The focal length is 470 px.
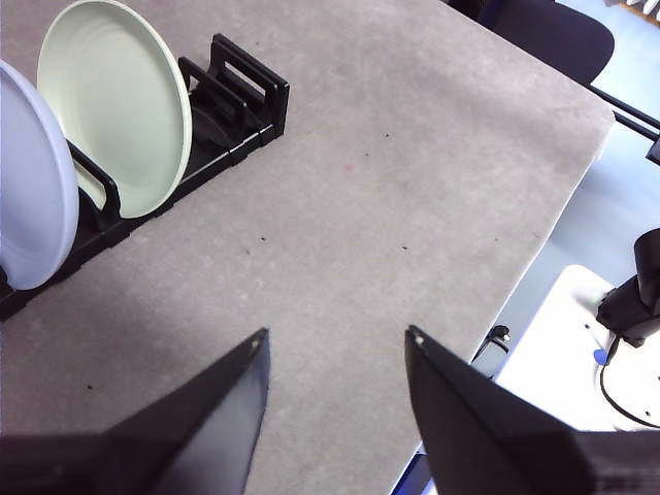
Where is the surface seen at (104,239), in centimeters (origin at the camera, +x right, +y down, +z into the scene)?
(-23.1, -0.8, 46.7)

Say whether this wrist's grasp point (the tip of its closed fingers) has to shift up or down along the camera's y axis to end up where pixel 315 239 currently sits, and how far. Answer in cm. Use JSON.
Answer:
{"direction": "up", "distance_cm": 3.7}

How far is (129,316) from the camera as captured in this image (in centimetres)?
44.2

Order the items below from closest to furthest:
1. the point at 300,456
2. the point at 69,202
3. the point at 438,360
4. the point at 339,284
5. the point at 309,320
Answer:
the point at 438,360
the point at 69,202
the point at 300,456
the point at 309,320
the point at 339,284

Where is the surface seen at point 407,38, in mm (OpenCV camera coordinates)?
(117, -352, 788)

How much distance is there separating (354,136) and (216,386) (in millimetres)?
573

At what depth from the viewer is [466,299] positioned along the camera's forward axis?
20.79 inches

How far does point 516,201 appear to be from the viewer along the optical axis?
62.6 cm

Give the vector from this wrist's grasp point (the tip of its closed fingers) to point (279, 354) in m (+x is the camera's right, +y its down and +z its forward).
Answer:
(-0.056, 0.075, 0.317)

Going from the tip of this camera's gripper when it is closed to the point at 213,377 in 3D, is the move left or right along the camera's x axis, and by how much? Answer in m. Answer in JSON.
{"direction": "left", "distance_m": 0.026}

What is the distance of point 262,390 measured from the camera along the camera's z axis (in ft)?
0.40

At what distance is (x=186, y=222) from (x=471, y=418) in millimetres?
471

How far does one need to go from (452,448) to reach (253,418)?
4.7cm

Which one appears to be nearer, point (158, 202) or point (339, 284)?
point (158, 202)

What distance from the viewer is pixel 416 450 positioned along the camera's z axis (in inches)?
16.90

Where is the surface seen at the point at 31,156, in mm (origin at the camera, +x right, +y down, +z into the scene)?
(-255, -77, 391)

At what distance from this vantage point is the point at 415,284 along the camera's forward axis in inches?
20.70

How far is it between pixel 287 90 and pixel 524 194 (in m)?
0.34

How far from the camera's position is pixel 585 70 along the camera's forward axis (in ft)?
4.80

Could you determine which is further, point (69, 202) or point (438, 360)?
point (69, 202)

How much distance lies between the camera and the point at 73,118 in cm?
47.6

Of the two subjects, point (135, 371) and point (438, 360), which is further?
point (135, 371)

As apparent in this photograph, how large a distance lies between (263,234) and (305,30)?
400mm

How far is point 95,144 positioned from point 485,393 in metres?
0.49

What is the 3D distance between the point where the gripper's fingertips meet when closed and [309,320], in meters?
0.35

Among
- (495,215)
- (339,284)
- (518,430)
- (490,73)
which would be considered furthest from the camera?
(490,73)

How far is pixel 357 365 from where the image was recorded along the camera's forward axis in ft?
1.51
